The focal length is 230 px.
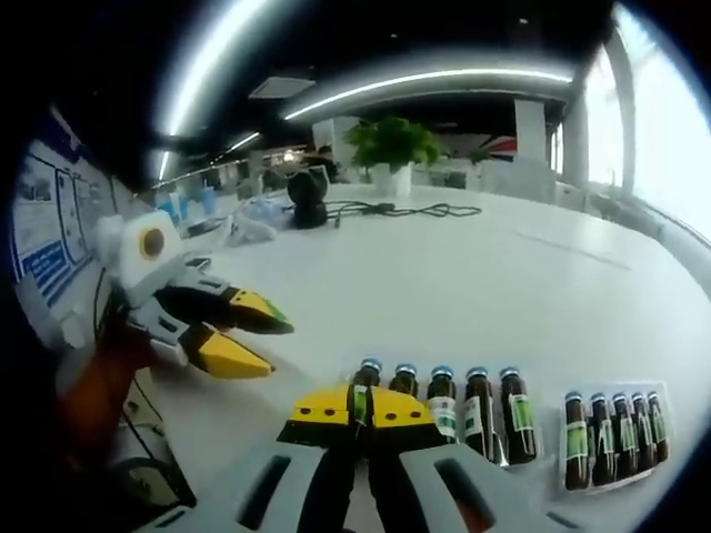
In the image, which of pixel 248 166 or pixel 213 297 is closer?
pixel 213 297

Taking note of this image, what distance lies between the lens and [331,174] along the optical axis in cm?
331.2

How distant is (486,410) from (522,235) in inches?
16.68

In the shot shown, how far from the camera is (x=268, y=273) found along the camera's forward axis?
0.332 metres

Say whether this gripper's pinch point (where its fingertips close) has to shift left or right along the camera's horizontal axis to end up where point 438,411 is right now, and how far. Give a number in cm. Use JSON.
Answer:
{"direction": "right", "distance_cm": 2.8}

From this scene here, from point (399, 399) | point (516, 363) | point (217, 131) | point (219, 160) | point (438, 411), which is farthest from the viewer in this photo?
point (219, 160)

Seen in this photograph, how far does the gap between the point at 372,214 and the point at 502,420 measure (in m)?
0.555

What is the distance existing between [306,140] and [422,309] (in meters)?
5.926

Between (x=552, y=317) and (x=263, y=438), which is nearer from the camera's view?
(x=263, y=438)

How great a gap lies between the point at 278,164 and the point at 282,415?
19.600ft

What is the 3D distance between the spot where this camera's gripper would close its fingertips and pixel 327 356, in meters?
0.072

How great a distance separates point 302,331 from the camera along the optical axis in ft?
0.696

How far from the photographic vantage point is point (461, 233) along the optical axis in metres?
0.430

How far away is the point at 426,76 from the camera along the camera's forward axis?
9.737 feet

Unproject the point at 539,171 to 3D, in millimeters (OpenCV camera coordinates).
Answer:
(1107, -648, 1104)

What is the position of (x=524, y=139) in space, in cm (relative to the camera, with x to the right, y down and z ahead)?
(320.1, -269.8, 338.6)

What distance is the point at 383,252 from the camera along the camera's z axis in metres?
0.368

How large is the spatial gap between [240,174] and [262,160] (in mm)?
670

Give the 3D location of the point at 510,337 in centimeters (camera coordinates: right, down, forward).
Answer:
(12.9, 5.8, 17.7)

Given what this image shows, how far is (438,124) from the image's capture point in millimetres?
4136

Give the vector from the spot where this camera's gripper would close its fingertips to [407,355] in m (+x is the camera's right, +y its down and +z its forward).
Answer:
(0.021, 0.011, 0.049)

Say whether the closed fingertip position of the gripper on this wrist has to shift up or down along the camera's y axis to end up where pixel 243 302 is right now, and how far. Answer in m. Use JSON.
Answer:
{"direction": "up", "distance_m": 0.032}

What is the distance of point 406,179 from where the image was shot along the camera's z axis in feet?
2.750

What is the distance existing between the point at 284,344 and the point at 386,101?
5.690 metres

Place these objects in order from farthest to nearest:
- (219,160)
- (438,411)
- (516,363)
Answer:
(219,160) → (516,363) → (438,411)

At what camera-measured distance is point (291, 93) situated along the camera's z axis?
3.376 metres

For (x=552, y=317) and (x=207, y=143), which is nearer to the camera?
(x=552, y=317)
